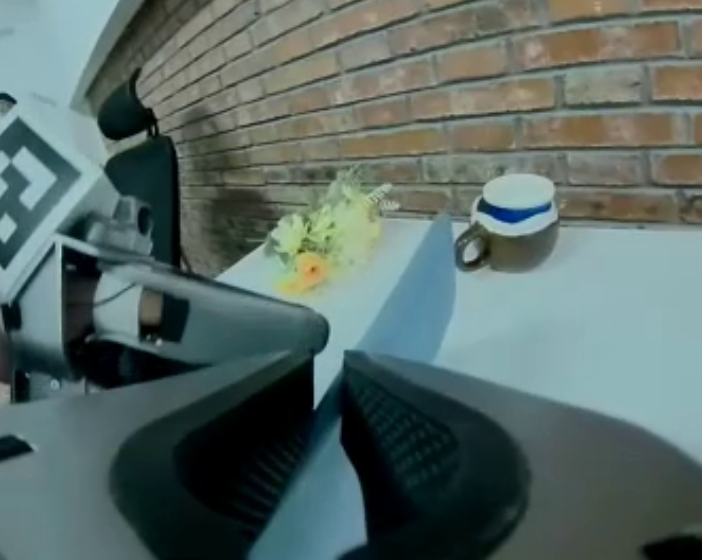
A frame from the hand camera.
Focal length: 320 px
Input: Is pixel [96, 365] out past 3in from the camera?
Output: Yep.
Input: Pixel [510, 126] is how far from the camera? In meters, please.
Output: 0.430m.
